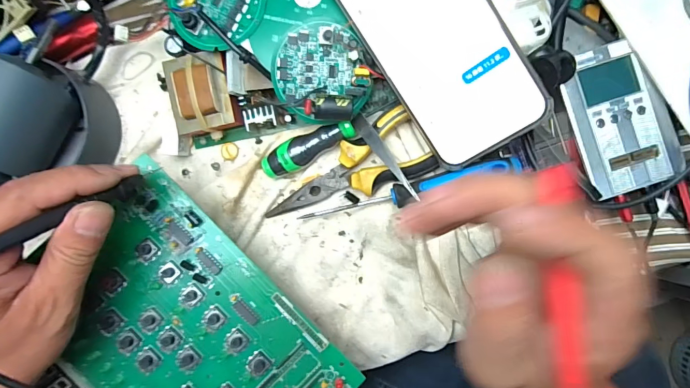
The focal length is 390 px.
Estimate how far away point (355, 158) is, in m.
0.29
